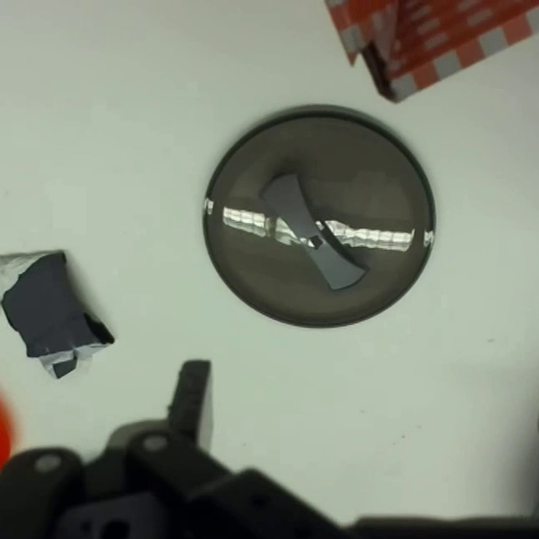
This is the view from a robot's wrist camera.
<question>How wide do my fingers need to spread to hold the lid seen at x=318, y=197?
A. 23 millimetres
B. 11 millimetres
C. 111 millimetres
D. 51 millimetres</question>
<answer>C. 111 millimetres</answer>
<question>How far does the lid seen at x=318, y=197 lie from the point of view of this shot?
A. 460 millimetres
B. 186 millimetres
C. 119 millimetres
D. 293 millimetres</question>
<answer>D. 293 millimetres</answer>
